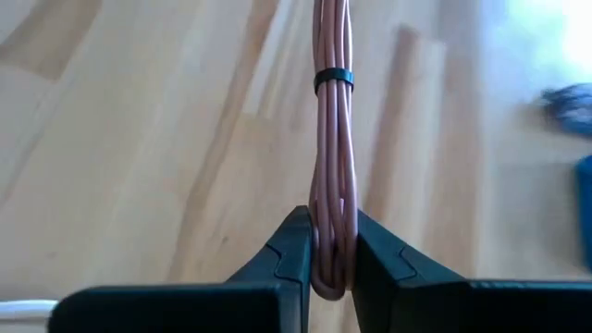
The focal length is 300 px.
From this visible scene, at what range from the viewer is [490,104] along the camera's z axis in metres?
0.235

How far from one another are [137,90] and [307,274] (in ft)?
0.487

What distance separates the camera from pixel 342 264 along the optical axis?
87mm

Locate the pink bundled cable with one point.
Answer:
[333, 139]

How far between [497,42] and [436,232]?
0.180m

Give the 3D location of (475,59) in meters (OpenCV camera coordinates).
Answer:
(0.141, -0.086, 0.243)

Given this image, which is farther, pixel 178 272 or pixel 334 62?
pixel 178 272

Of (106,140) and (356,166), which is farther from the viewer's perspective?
(356,166)

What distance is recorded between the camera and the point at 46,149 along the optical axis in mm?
147

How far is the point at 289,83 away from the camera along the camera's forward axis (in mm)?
192

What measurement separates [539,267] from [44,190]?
303 millimetres

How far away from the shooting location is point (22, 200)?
0.139m

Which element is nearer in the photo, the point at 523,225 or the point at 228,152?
the point at 228,152

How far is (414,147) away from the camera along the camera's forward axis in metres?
0.205

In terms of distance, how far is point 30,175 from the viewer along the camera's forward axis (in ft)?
0.468

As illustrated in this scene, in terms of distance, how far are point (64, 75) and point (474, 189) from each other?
0.855 ft

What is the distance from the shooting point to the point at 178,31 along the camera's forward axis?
18.1cm

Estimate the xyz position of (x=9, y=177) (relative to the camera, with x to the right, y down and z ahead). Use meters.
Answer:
(-0.138, 0.005, 0.140)
